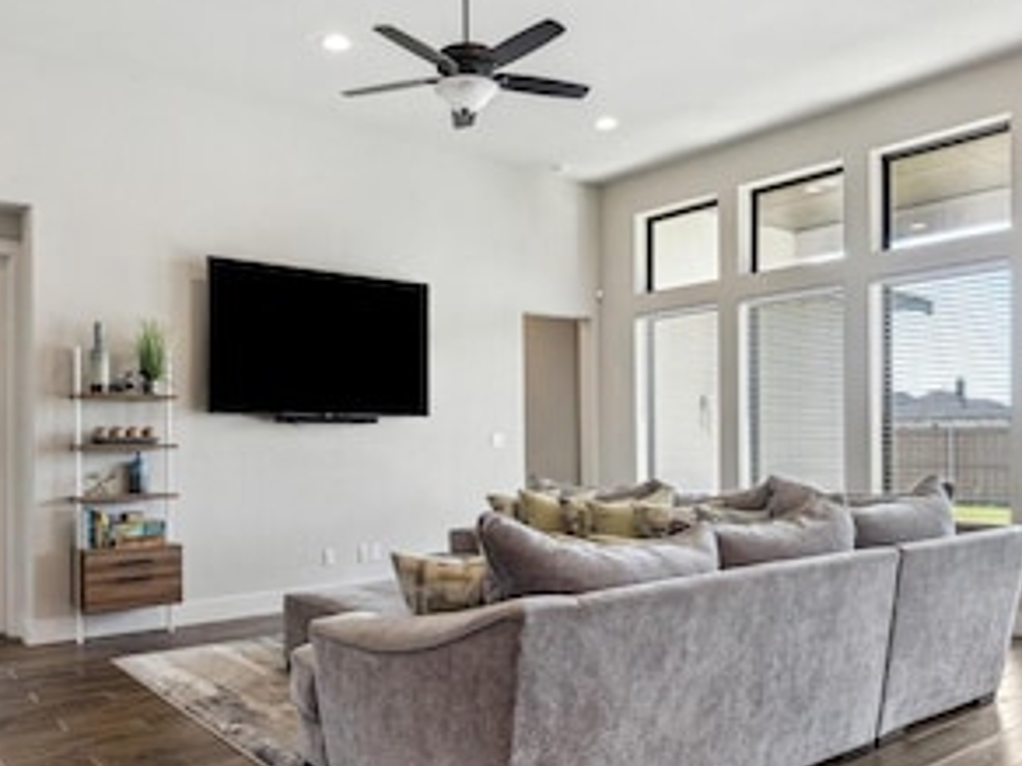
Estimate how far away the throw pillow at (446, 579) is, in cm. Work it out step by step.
Edges: (396, 584), (488, 584)
Real span ≈ 26.6 cm
Span in pixels = 488 - 396 = 92 px
Focal length ≈ 930 px
Depth = focal length * real span / span in pixels = 930 * 26.6 / 92 = 268.9 cm
